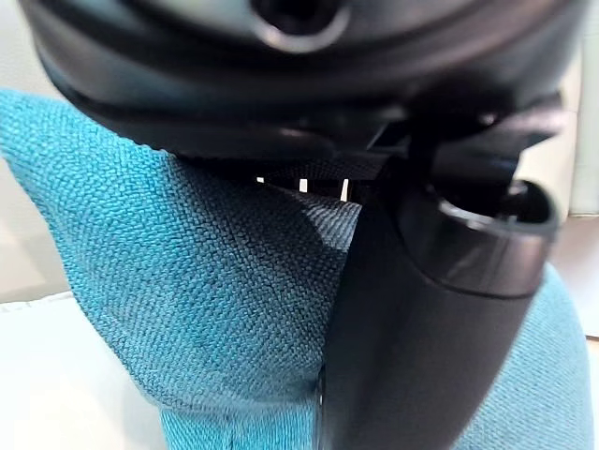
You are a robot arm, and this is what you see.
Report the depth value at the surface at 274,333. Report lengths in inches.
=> 2.8 inches
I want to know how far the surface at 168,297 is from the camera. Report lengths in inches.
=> 2.7 inches
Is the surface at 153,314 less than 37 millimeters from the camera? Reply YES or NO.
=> NO
